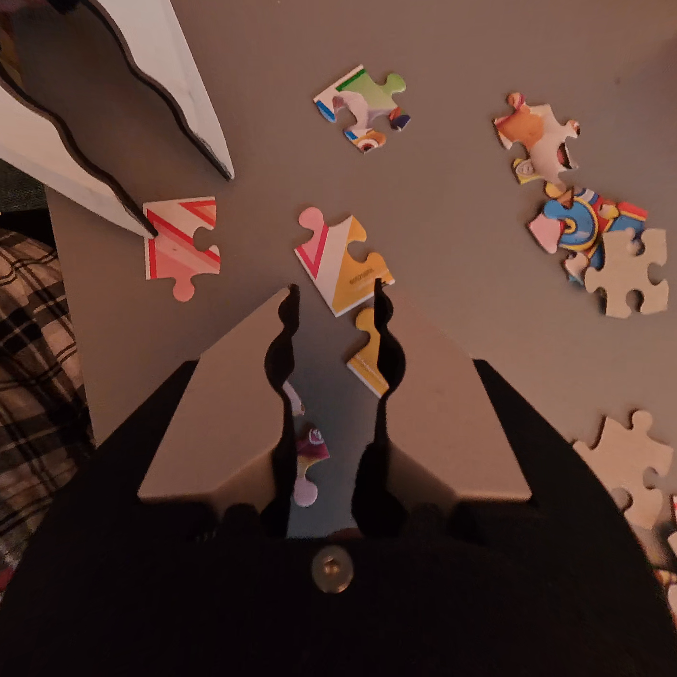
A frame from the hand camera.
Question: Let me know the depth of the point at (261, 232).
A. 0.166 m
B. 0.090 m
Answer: A

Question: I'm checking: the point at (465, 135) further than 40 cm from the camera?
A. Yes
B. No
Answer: B

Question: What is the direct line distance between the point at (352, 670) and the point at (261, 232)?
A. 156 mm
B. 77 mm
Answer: A

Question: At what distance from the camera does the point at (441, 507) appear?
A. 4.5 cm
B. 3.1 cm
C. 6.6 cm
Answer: C

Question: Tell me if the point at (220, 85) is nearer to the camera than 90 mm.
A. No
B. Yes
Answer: A

